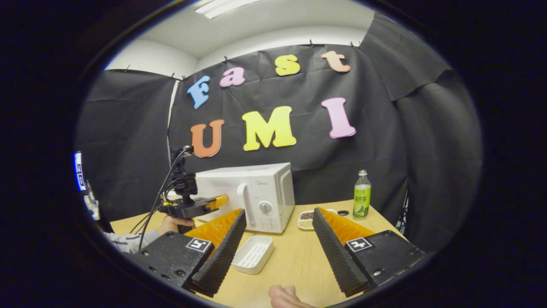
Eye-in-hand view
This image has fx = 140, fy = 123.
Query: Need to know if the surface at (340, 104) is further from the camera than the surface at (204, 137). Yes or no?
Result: No.
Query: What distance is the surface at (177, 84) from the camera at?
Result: 100.2 cm.
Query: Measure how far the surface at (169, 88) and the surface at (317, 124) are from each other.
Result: 146.1 cm.
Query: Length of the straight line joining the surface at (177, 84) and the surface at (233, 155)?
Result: 116.8 cm.
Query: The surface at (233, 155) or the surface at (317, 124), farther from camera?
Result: The surface at (233, 155).
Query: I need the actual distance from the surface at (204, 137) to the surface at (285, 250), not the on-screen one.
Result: 102.5 cm.
